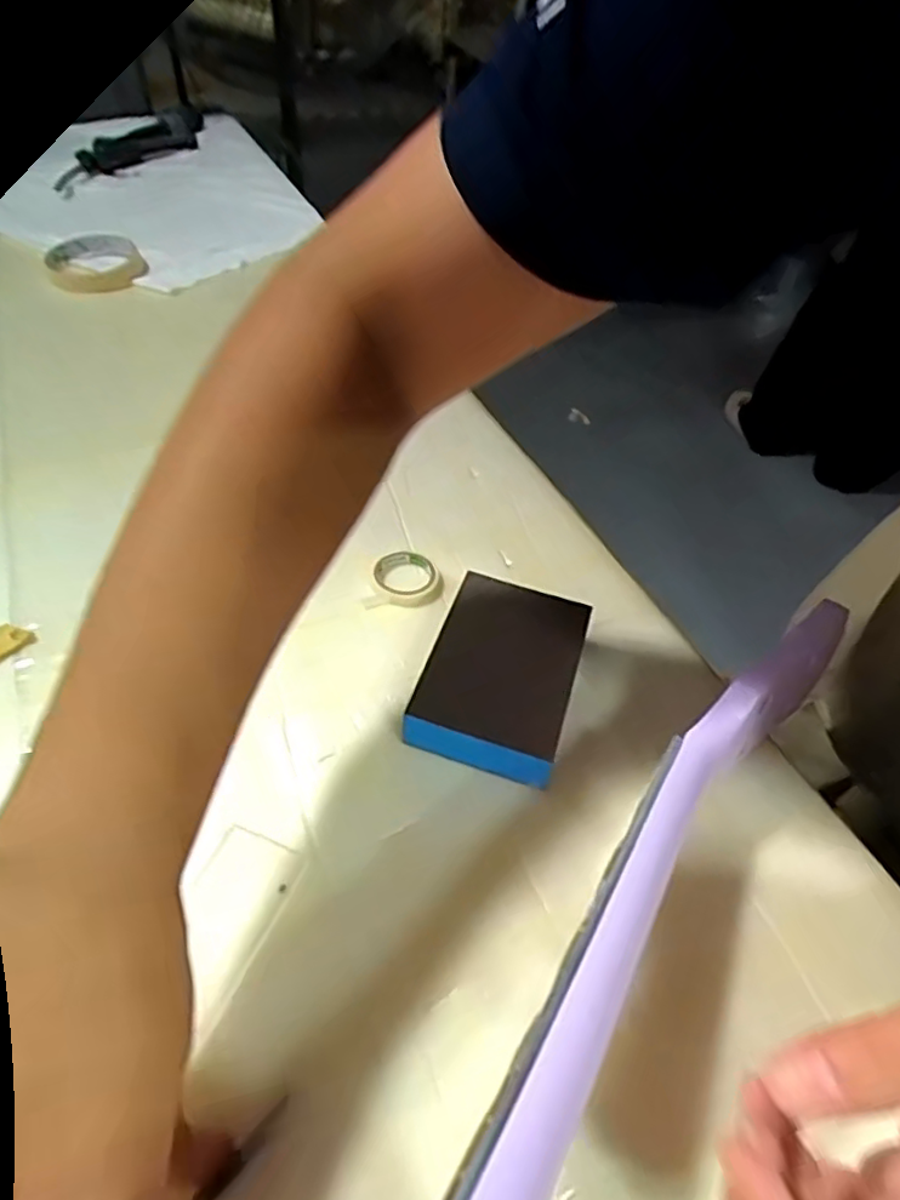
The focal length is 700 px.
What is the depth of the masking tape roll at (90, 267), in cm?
62.6
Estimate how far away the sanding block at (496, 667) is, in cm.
34.5
